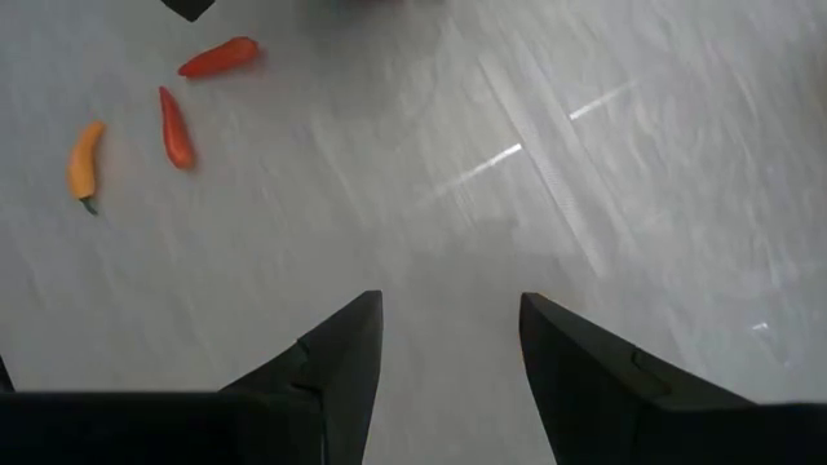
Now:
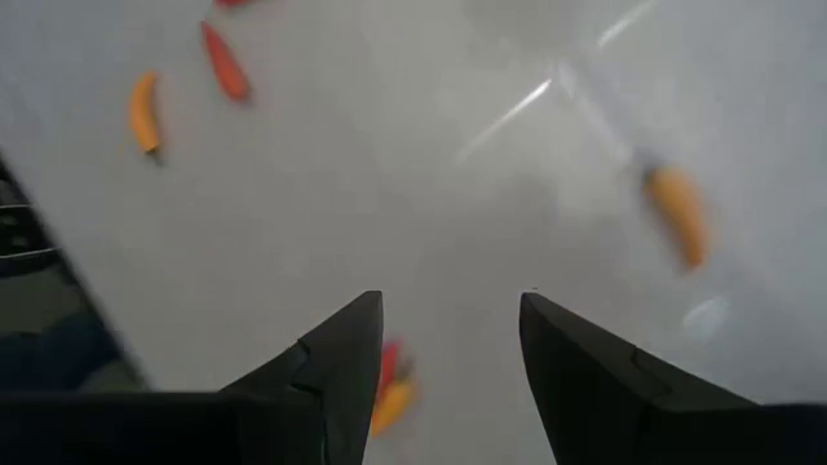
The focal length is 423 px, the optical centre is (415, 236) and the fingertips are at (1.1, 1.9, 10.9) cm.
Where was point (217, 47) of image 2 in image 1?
[171, 114]
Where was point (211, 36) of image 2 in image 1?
[167, 103]
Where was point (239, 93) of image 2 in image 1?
[184, 162]
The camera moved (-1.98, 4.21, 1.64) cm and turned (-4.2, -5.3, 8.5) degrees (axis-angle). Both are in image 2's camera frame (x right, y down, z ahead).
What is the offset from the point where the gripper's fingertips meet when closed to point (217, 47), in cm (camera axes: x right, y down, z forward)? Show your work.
Same point in image 1: (171, 114)
Lens distortion: small
Without the rotation = (171, 114) rotated by (4.2, 5.3, -8.5) degrees = (199, 121)
Disparity in y = 121 - 47 = 74 px
Pixels from centre = 121 - 236 = -115 px
Depth = (focal length · move down - pixels from centre · move ahead) / disparity = (423 · 4.21 - (-115) · 1.64) / 74 = (1780.83 - (-188.6)) / 74 = 1969.43 / 74 = 26.6 cm
Right of the camera ≈ -12.6 cm
Down from the camera ≈ -12.1 cm
From the fingertips = (right, down, depth) - fingertips = (-12.6, -12.1, 26.6) - (1.1, 1.9, 10.9) = (-13.7, -14.0, 15.7) cm
If I closed now, would that point be between the fingertips? no
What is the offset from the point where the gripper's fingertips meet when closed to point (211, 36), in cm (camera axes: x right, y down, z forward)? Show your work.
Same point in image 1: (167, 103)
Lens distortion: small
Without the rotation = (167, 103) rotated by (4.2, 5.3, -8.5) degrees = (194, 111)
Disparity in y = 111 - 36 = 75 px
Pixels from centre = 111 - 236 = -125 px
Depth = (focal length · move down - pixels from centre · move ahead) / disparity = (423 · 4.21 - (-125) · 1.64) / 75 = (1780.83 - (-205)) / 75 = 1985.83 / 75 = 26.5 cm
Right of the camera ≈ -12.9 cm
Down from the camera ≈ -12.6 cm
From the fingertips = (right, down, depth) - fingertips = (-12.9, -12.6, 26.5) - (1.1, 1.9, 10.9) = (-14.0, -14.5, 15.6) cm
If I closed now, would that point be between the fingertips? no
